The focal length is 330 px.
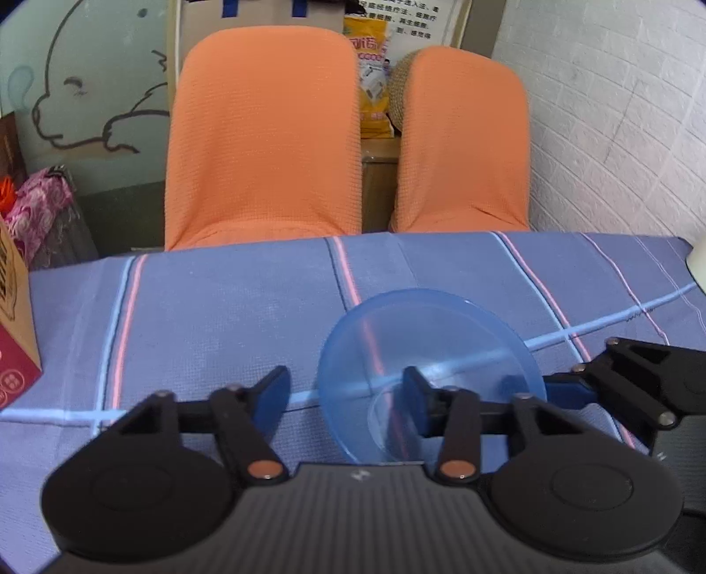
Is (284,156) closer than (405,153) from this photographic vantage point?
Yes

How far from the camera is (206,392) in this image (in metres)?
0.146

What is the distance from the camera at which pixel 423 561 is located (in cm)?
3.6

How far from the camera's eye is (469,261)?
0.249 m

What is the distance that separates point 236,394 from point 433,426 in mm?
67

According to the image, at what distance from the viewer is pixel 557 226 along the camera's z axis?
2.695ft

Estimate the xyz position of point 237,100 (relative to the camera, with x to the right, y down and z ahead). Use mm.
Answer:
(-225, -339, 476)

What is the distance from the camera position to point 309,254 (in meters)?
0.224

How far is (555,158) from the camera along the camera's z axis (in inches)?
30.60

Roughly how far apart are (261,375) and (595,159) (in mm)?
899

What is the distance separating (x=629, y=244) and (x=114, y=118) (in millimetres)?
1404

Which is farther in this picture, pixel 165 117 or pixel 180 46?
pixel 165 117

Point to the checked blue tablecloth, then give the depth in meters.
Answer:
(198, 309), 0.179 meters

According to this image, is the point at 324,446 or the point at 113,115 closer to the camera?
the point at 324,446

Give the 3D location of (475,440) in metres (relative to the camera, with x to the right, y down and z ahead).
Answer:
(0.027, 0.036, 0.071)

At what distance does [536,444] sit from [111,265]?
26.5 cm

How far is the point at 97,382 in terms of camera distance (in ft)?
0.433

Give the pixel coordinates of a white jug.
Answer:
(699, 269)

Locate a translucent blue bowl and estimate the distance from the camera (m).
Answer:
[434, 344], 0.152 m

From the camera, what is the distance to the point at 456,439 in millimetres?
73
